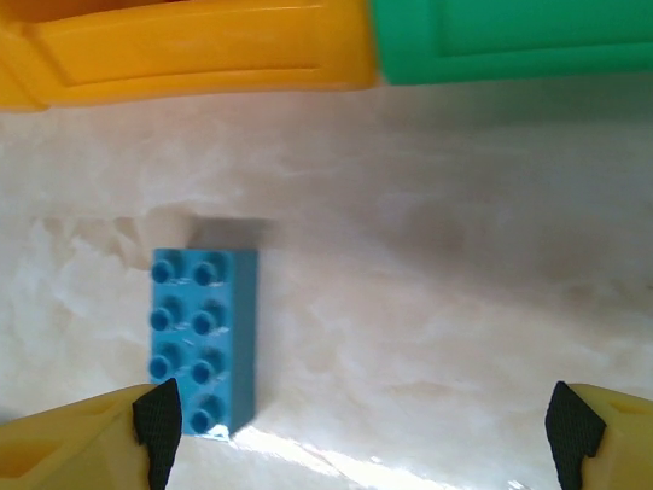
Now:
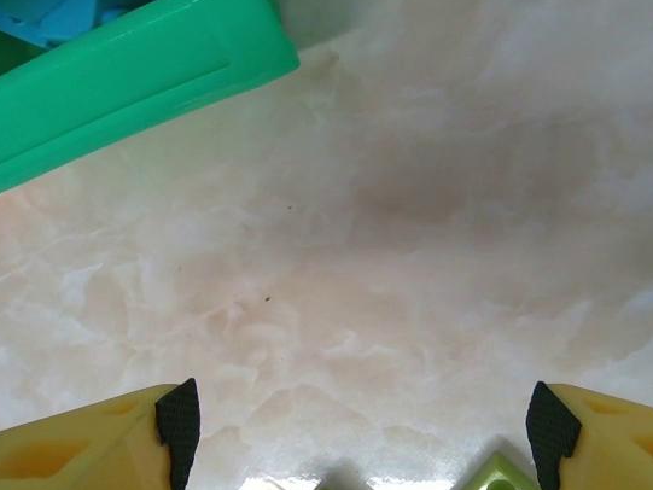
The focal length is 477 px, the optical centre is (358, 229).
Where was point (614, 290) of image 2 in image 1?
out of view
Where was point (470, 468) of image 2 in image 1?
out of view
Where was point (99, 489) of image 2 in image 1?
on the gripper
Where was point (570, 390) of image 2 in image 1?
on the gripper
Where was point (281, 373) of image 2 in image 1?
[644, 370]
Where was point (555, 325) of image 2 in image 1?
out of view
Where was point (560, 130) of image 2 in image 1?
out of view
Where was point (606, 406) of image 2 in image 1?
on the gripper
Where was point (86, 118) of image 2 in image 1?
[614, 37]
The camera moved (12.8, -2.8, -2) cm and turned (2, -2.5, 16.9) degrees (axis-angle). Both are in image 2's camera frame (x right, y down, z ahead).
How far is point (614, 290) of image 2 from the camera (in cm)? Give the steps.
Same point in image 1: out of view, so can't triangulate
Depth ≈ 12.8 cm
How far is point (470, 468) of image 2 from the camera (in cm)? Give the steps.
Same point in image 1: out of view, so can't triangulate
Depth ≈ 14.1 cm
